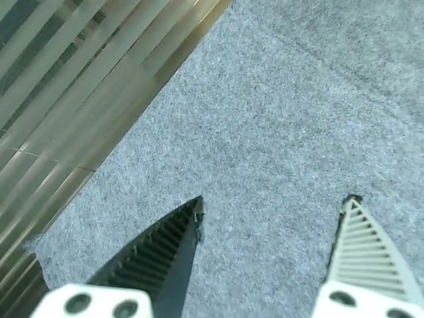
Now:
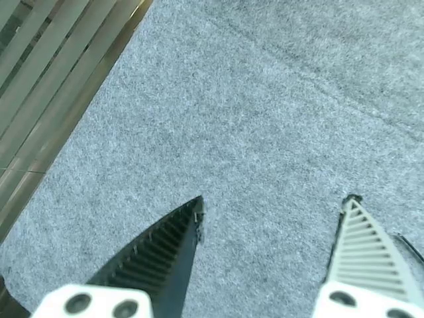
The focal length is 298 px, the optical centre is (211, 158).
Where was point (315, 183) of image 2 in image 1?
[377, 209]
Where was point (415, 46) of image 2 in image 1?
out of view
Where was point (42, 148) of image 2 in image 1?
[94, 146]
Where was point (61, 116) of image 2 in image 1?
[116, 116]
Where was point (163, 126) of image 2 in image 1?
[219, 135]
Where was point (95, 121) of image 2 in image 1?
[151, 124]
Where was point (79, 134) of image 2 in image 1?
[134, 136]
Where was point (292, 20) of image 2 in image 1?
[363, 44]
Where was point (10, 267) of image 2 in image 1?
[50, 259]
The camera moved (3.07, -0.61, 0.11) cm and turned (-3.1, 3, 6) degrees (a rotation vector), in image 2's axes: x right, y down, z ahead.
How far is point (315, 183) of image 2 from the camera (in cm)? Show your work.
Same point in image 1: (377, 209)
Lens distortion: small
Corrected for the turn = (377, 209) rotated by (3.1, -3, -6) degrees = (360, 175)
Parallax in x = 360 − 315 = 45 px
Pixels from centre = 360 − 211 = 149 px
Depth = (focal length × move right − pixels from centre × move ahead) ÷ parallax = (298 × 3.07 − 149 × 0.11) ÷ 45 = (914.86 − 16.39) ÷ 45 = 898.47 ÷ 45 = 20.0 cm
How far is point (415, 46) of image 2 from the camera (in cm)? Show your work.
Same point in image 1: out of view, so can't triangulate
Depth ≈ 19.0 cm
